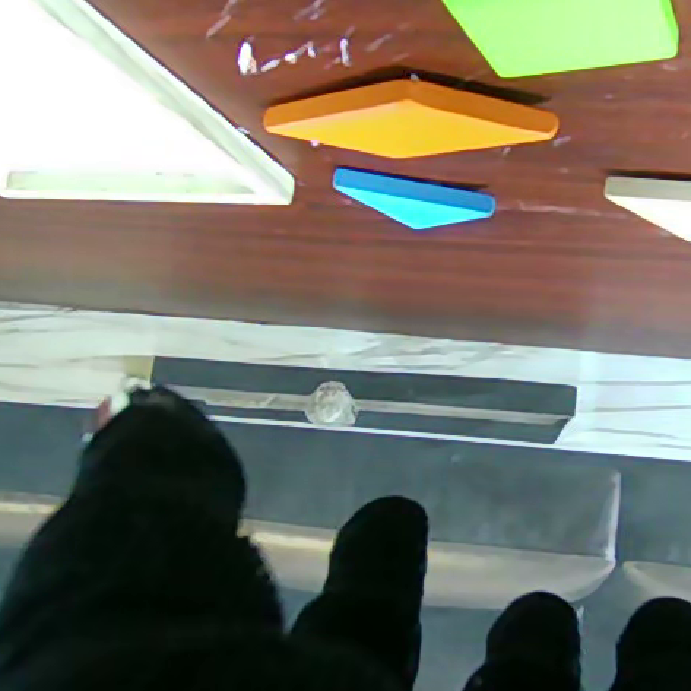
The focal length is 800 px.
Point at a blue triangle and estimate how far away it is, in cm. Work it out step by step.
Pixel: (420, 203)
Edges: (340, 191), (487, 217)
Size in pixels = sqrt((487 - 340)^2 + (217 - 191)^2) = 149 px
Actual size ≈ 6.0 cm
Distance = focal length * actual size / size in pixels = 800 * 6.0 / 149 = 32.2 cm
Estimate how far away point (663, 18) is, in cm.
18.4
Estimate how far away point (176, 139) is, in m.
0.28
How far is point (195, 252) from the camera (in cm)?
46.6
